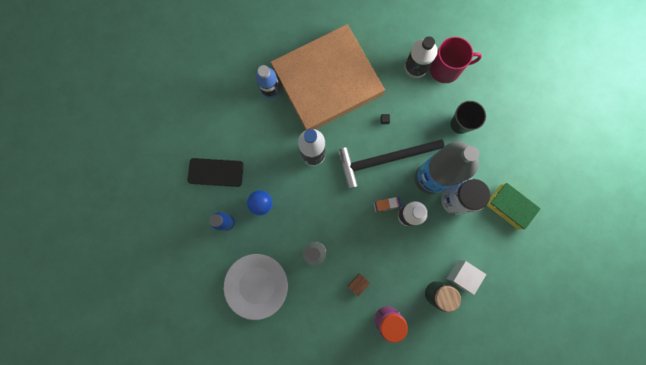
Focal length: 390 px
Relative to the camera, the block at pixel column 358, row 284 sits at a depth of 102.2 centimetres.
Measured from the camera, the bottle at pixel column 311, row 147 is 92.6 centimetres away.
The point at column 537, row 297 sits 103.6 centimetres from the camera.
